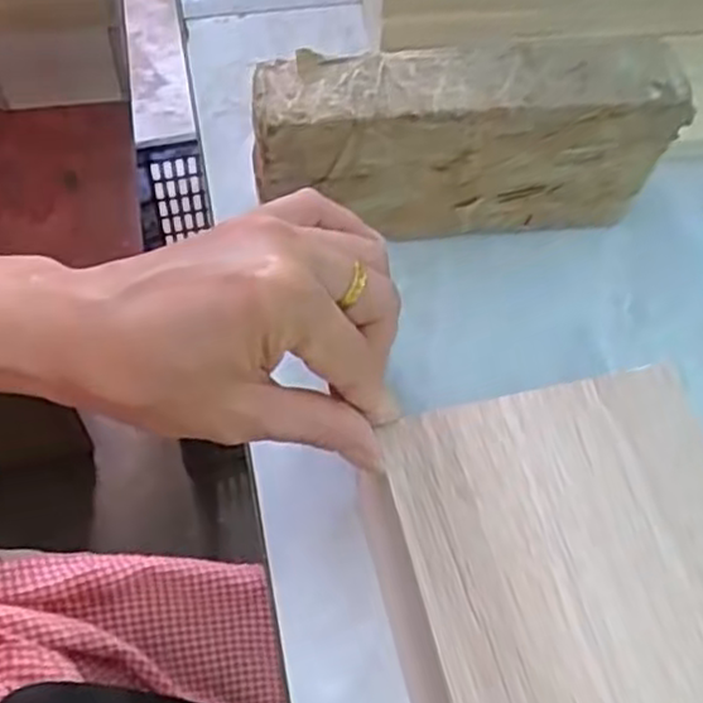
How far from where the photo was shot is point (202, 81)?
0.529 meters

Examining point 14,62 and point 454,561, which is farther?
point 14,62

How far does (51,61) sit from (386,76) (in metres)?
0.514

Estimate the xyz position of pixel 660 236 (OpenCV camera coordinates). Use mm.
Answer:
(181, -67, 491)

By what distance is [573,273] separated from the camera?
0.464 m

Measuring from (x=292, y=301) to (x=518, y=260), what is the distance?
23.4cm

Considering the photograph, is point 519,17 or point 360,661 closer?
point 360,661

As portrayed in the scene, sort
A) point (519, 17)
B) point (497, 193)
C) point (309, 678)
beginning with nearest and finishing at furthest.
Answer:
point (309, 678), point (497, 193), point (519, 17)

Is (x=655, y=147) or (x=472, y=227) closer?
(x=655, y=147)

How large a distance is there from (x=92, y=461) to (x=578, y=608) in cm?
92.8

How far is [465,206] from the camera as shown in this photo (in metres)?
0.448

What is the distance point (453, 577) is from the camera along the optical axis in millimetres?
293

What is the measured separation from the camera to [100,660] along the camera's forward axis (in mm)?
394

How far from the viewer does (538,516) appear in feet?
0.996

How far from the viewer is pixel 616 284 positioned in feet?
1.526

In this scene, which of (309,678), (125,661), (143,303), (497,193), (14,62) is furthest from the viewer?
(14,62)

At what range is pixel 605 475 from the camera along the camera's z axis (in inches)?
12.30

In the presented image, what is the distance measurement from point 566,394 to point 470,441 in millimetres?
44

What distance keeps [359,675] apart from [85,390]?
0.588 feet

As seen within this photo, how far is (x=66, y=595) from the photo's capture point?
15.94 inches

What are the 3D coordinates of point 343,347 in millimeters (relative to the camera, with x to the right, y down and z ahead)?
(-3, -1, 282)

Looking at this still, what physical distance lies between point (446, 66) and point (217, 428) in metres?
0.217

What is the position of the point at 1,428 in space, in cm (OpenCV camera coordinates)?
(-44.3, 9.8, 104.8)
